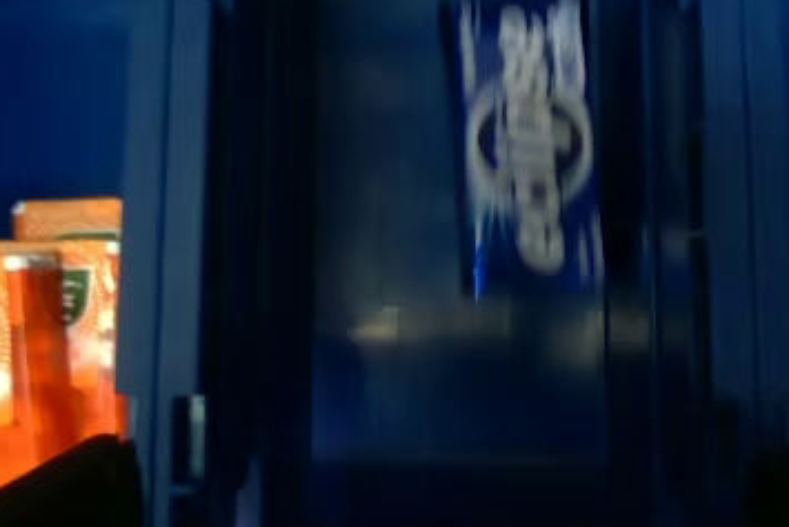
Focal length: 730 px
In the left-right direction, how far is the blue candy bar at (525, 141) from the fingers in meters? Answer: 0.017 m right.
Is 0.044 m more than the distance from the fingertips to the dividers at (176, 147)? Reply YES or NO. Answer: NO.
Along the gripper's pointing direction, how far is the fingertip plane from the blue candy bar at (525, 141) in meters? Answer: 0.096 m.
From the hand camera, give the blue candy bar at (525, 141)'s vertical offset from the gripper centerline. Measure in meters. Answer: 0.005 m up.
